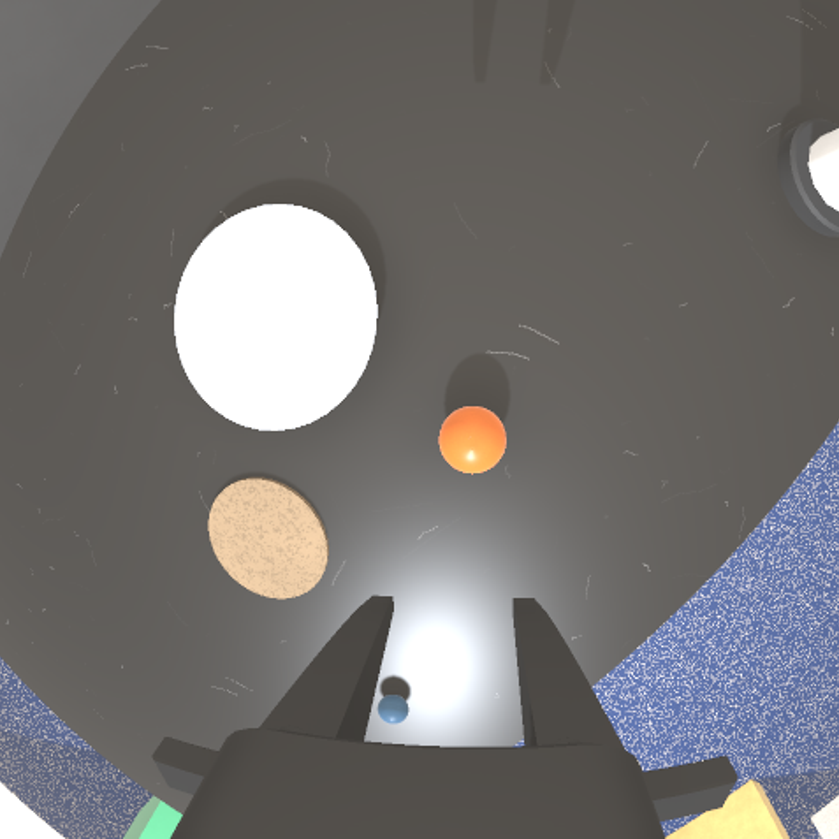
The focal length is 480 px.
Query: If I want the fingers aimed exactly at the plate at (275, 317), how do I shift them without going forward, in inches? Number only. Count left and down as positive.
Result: (4.9, -3.1)
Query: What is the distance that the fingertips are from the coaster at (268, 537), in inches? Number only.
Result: 9.8
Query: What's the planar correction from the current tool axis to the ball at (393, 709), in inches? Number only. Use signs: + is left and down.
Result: (2.3, 8.5)
